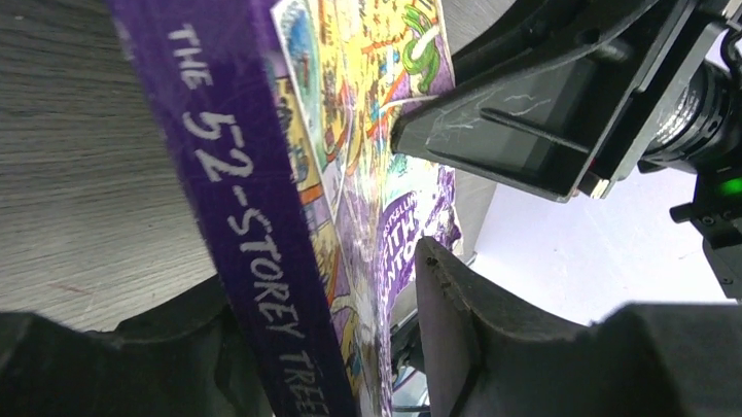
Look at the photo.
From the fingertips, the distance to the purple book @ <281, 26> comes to 9.8 centimetres.
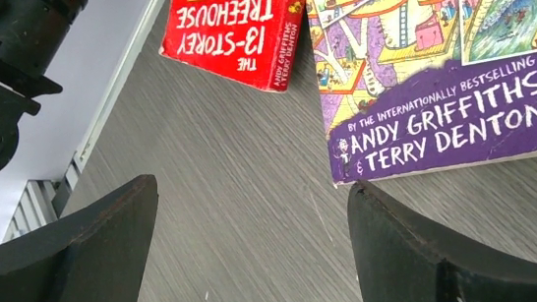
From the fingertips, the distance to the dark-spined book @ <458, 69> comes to 11.9 centimetres.
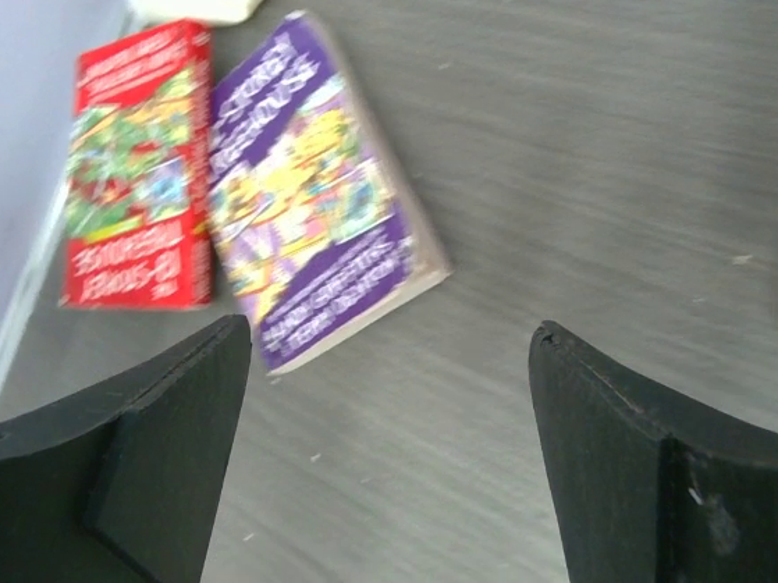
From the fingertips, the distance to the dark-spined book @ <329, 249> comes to 21.9 centimetres.
